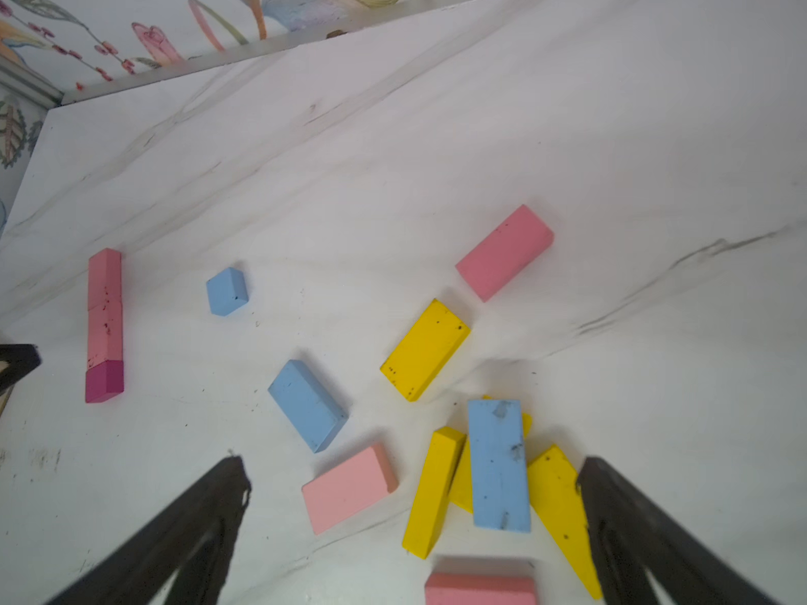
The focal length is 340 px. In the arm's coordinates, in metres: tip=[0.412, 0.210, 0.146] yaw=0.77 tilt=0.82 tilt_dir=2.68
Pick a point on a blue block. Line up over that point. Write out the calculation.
Blue block: at (497, 465)
Where the gripper would land: (473, 441)
Offset right in the picture ≈ 0.012 m
Offset up in the picture ≈ -0.010 m
Picture right, in the arm's axes = (cos(yaw), sin(yaw)) = (cos(0.77), sin(0.77)) = (0.718, 0.696)
Picture up, in the arm's axes = (-sin(yaw), cos(yaw)) = (-0.696, 0.718)
Move = offset right · picture right + offset up · picture up = 0.012 · (0.718, 0.696) + (-0.010) · (-0.696, 0.718) = (0.016, 0.001) m
Target = tip + move = (0.412, 0.210) + (0.016, 0.001) = (0.428, 0.211) m
Length of the move = √(0.016² + 0.001²) = 0.016 m
Lined up to begin with (within 0.02 m)? 0.016 < 0.02, so yes
